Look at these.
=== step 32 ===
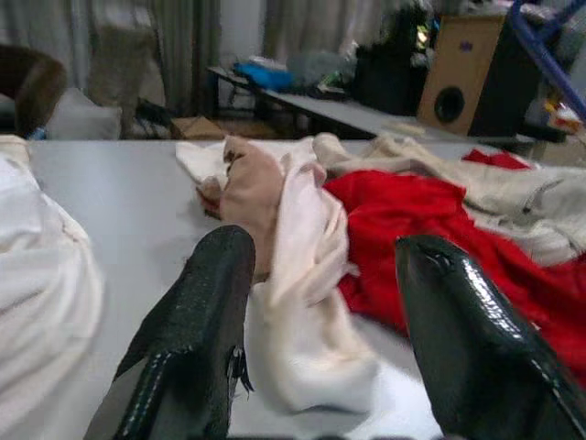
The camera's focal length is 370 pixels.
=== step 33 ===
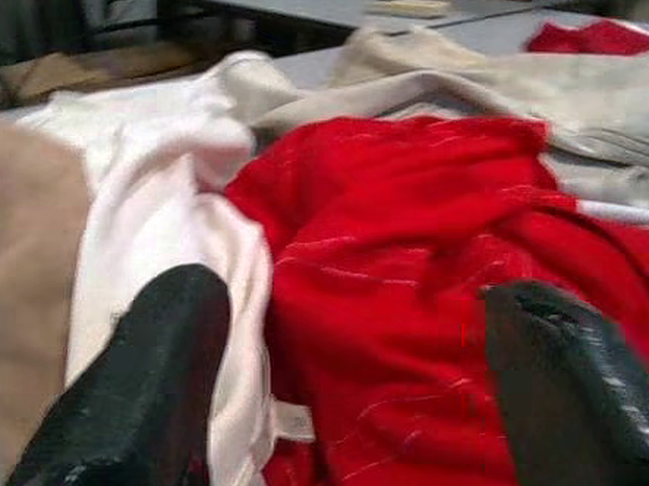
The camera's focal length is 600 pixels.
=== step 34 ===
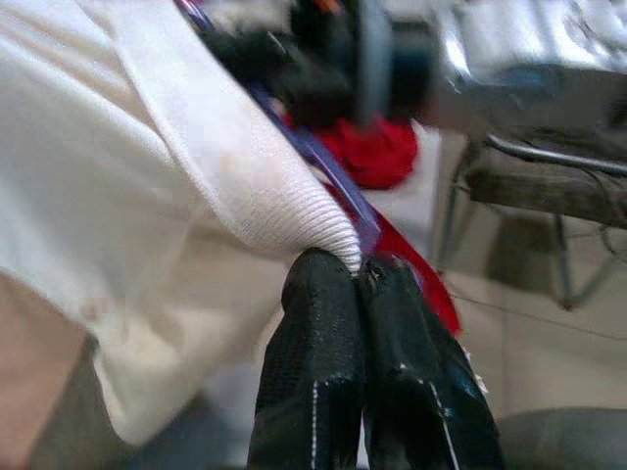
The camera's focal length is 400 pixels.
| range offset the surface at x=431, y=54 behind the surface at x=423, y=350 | 0.111 metres |
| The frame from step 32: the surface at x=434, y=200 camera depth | 0.385 metres |
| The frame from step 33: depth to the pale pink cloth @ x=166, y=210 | 0.236 metres |
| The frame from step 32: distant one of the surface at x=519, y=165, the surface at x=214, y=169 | The surface at x=519, y=165 |
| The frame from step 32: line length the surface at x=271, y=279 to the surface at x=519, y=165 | 0.627 metres |
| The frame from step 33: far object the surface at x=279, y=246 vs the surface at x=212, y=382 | The surface at x=279, y=246 |
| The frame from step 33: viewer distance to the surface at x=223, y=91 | 0.473 metres |
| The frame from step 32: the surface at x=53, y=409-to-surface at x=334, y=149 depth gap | 0.389 metres |
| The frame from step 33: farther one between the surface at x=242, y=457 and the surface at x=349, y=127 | The surface at x=349, y=127 |
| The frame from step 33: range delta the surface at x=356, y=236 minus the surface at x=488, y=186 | -0.046 metres |
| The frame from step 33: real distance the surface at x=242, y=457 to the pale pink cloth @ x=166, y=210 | 0.110 metres |
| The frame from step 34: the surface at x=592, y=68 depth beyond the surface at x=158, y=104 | 0.063 metres |
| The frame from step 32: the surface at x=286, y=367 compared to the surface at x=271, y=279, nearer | The surface at x=286, y=367 |
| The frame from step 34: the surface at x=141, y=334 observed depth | 0.179 metres |
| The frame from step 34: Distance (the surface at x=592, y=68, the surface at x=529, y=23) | 0.033 metres |
